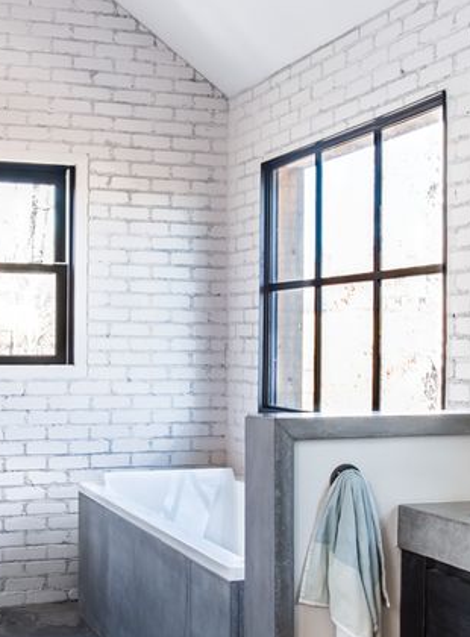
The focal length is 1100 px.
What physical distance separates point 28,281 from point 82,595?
1.56 m

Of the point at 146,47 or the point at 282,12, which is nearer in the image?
the point at 282,12

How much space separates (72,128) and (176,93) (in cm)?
58

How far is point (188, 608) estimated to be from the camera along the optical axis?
3.32 meters

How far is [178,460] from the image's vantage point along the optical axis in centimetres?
560

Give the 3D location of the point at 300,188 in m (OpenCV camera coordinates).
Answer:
(0.31, -0.60, 5.31)

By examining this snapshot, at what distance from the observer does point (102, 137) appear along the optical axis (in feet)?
18.3

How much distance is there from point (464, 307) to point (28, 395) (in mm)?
2431

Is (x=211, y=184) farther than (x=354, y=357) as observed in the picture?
Yes

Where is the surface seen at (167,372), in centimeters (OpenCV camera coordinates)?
(-34, 28, 563)

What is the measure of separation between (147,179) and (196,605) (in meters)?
2.87

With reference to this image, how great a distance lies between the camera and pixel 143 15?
18.2 feet

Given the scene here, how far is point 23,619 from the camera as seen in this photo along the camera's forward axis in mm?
4766

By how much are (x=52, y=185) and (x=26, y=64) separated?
0.57 metres

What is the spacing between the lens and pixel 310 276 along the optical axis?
5115 mm

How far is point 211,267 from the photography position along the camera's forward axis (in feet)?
18.9

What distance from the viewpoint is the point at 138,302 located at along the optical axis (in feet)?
18.3

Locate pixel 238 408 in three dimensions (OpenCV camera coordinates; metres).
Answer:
(0.02, 0.46, 5.61)

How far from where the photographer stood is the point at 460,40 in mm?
3814

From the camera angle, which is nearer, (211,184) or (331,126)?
(331,126)

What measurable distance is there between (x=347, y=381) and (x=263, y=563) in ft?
6.92
